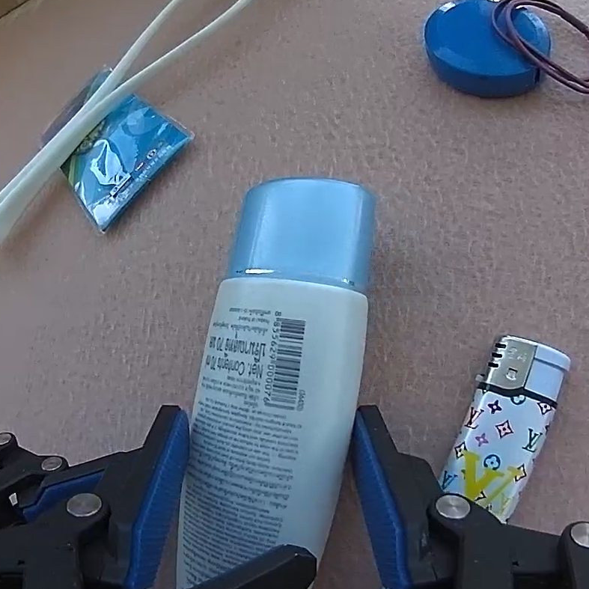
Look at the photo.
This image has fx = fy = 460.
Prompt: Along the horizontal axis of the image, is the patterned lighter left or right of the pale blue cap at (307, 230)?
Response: right

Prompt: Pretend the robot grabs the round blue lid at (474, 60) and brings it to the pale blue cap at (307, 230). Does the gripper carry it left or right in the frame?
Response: left

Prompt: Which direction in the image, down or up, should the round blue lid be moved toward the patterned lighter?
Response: down

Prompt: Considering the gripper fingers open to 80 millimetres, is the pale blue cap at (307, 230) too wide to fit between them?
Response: No.

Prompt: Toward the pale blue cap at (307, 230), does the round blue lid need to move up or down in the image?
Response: down

